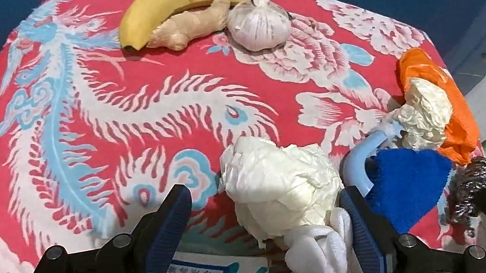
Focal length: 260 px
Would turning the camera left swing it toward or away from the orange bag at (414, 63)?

away from

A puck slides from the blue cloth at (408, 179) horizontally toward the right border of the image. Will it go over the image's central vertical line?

no

